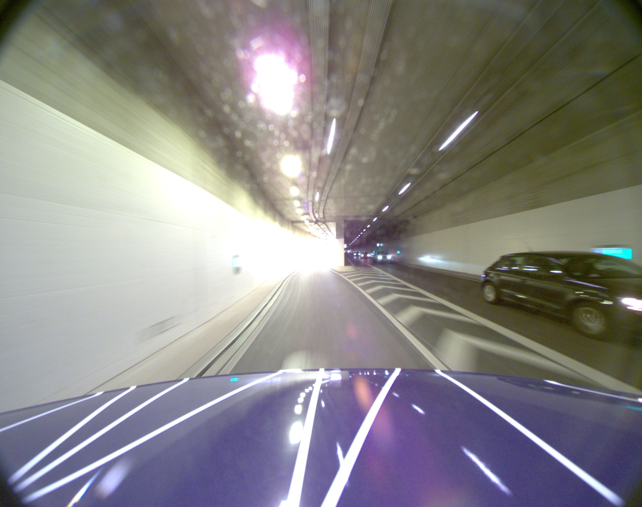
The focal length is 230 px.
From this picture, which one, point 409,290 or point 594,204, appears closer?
point 594,204

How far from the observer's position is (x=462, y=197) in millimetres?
13318

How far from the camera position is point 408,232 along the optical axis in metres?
26.5

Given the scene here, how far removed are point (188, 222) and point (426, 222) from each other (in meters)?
20.4

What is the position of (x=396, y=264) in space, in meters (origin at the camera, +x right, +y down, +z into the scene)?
(9.88, 1.15, 30.12)

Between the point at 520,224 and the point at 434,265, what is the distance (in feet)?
31.2

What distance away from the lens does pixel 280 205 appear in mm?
16179

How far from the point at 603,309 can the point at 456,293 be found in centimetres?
578

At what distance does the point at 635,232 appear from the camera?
5785mm

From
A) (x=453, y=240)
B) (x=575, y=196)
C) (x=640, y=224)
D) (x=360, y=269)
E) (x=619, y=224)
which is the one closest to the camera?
(x=640, y=224)

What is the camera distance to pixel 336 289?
11355mm

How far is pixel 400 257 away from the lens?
99.0ft

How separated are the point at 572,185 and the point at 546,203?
1069 millimetres

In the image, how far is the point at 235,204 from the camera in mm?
7347

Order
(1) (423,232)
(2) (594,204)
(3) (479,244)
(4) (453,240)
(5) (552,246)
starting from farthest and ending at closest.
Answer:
(1) (423,232) → (4) (453,240) → (3) (479,244) → (5) (552,246) → (2) (594,204)

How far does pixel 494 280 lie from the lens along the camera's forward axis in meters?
5.93

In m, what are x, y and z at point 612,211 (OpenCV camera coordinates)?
(8.08, -1.23, 6.27)

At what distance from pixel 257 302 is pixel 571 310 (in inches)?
306

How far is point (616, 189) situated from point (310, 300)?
9368mm

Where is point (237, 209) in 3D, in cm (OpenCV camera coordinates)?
(-287, -159, 763)

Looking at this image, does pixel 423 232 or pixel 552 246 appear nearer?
pixel 552 246

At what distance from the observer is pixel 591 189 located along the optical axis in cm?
682
